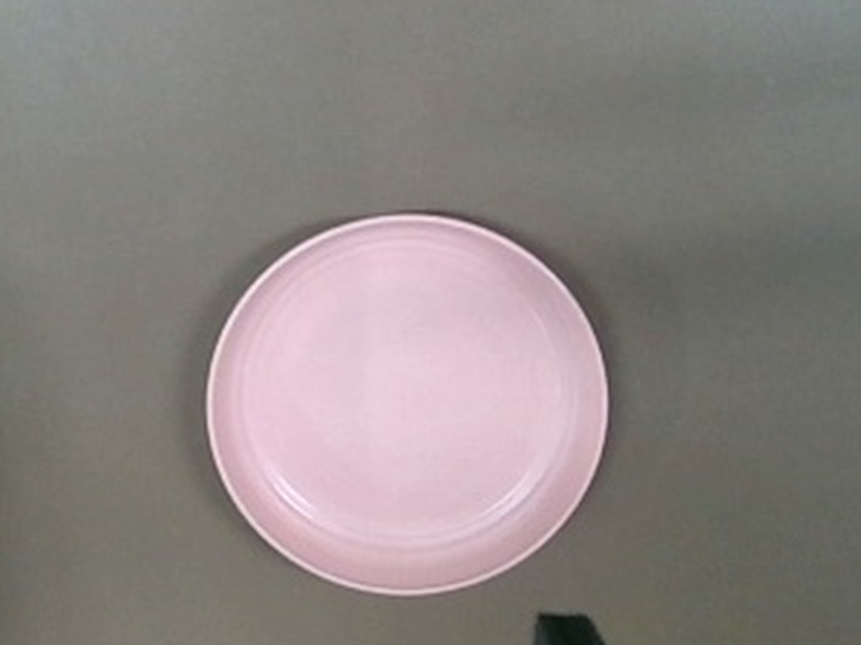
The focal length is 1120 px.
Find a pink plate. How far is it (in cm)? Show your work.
Position in the image: (404, 410)
Opposite edges: (208, 404), (606, 404)
Size in the image = 606 - 208 = 398 px
True size: about 20.1 cm
Depth = focal length * true size / size in the image = 1120 * 20.1 / 398 = 56.6 cm
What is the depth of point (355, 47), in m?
0.545
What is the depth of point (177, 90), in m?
0.553
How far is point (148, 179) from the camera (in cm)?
56.3
